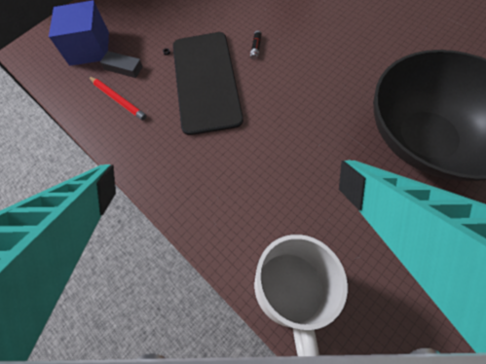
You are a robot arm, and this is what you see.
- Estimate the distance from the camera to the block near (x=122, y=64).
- Close to 45.4 cm.
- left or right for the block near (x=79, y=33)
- Left, no doubt.
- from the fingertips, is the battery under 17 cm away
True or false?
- false
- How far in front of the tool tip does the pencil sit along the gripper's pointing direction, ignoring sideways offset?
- About 29.7 cm, forward only.
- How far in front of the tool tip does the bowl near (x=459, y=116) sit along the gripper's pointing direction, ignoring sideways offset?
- Roughly 22.6 cm ahead of the tips.
